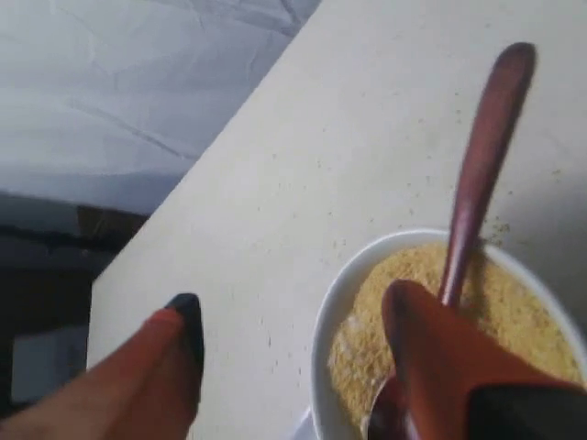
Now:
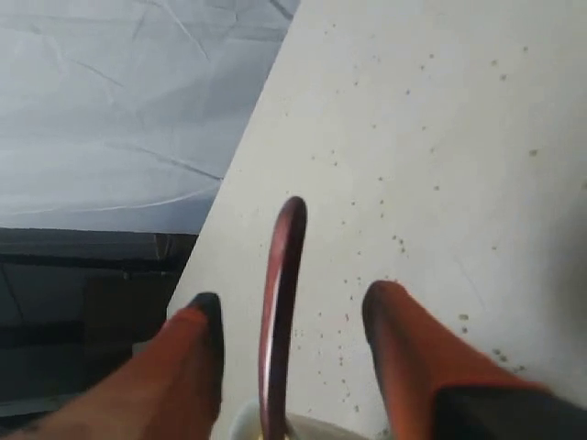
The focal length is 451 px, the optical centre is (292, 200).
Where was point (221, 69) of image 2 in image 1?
[212, 45]
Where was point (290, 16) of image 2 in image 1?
[290, 9]
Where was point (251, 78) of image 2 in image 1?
[237, 59]
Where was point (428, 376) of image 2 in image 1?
on the gripper
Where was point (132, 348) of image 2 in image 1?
[14, 346]
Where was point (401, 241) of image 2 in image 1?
hidden
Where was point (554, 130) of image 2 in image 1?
out of view
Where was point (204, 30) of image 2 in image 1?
[209, 4]
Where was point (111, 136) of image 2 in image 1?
[79, 94]
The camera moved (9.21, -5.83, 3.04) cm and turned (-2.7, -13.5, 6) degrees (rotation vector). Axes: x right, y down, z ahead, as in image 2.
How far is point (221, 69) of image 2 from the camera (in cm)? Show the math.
In image 1: (212, 45)
Lens distortion: small
Corrected for the turn = (212, 45) rotated by (2.7, 13.5, -6) degrees = (302, 28)
Shift in x = 302 − 221 = 81 px
Pixels from centre = 302 − 292 = 10 px
Depth = (focal length × move right − pixels from centre × move ahead) ÷ shift = (451 × 9.21 − 10 × 3.04) ÷ 81 = (4153.71 − 30.4) ÷ 81 = 4123.31 ÷ 81 = 50.9 cm
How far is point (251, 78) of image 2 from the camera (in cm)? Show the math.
In image 1: (237, 59)
Lens distortion: small
Corrected for the turn = (237, 59) rotated by (2.7, 13.5, -6) degrees = (328, 37)
Shift in x = 328 − 251 = 77 px
Pixels from centre = 328 − 292 = 36 px
Depth = (focal length × move right − pixels from centre × move ahead) ÷ shift = (451 × 9.21 − 36 × 3.04) ÷ 77 = (4153.71 − 109.44) ÷ 77 = 4044.27 ÷ 77 = 52.5 cm
